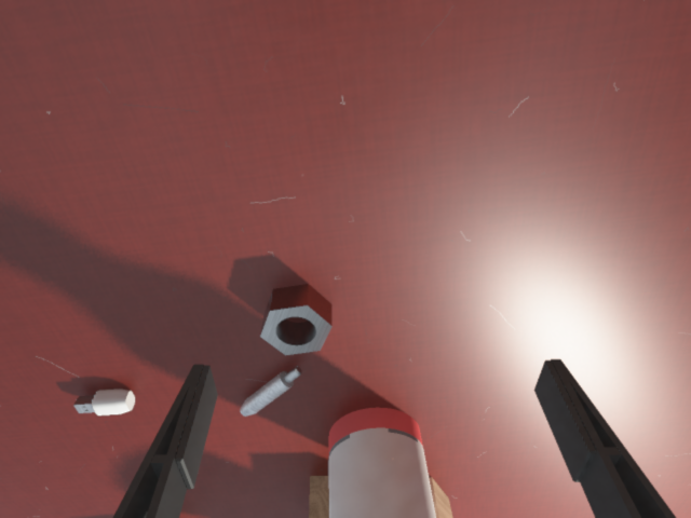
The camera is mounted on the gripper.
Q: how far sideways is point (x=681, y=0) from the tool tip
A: Right by 11.2 cm
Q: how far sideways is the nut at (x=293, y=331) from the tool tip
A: Left by 3.6 cm
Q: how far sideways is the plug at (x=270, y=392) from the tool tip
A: Left by 5.2 cm
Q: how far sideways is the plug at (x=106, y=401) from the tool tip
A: Left by 14.8 cm
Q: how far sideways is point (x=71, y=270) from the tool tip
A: Left by 14.2 cm
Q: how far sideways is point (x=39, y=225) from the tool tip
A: Left by 14.8 cm
